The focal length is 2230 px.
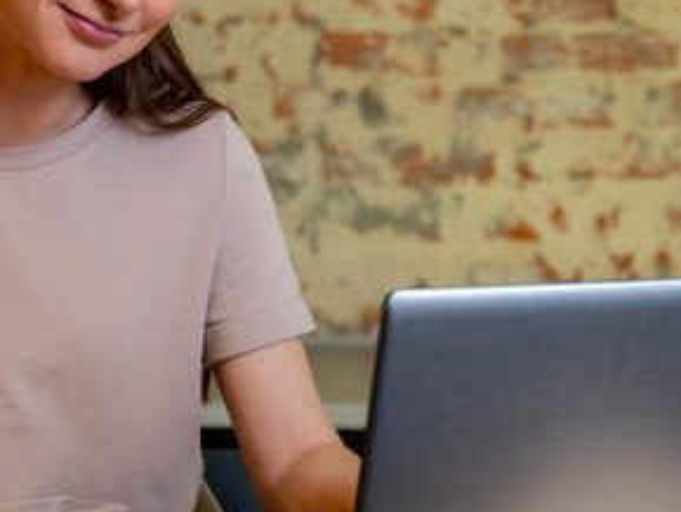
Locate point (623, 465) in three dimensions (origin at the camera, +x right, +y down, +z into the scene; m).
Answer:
(0.21, 0.15, 1.64)

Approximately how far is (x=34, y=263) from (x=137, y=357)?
147 millimetres

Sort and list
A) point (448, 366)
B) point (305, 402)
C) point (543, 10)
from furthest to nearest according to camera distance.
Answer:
point (543, 10) → point (305, 402) → point (448, 366)

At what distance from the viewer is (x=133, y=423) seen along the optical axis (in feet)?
7.63

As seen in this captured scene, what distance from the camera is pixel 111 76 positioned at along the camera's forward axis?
236 centimetres

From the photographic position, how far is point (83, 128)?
92.4 inches

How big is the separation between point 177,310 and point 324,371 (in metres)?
1.23

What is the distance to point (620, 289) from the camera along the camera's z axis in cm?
159

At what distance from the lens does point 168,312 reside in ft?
7.66

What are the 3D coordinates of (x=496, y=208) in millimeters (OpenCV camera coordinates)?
(266, -81, 3832)

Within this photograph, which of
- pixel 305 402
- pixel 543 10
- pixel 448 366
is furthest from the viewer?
pixel 543 10

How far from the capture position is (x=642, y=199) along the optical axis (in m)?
3.80

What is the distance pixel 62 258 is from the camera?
2.31 m

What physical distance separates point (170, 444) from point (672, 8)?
171cm

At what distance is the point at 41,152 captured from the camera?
2319 millimetres

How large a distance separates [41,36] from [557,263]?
1.84m

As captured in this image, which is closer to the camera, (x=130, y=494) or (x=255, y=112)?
(x=130, y=494)

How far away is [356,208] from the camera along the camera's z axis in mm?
3857

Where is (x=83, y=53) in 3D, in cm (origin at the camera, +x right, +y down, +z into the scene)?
(-25, -19, 213)

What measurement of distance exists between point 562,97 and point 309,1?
1.51 feet

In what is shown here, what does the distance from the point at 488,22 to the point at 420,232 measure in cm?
38

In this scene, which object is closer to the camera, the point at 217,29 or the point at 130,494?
the point at 130,494
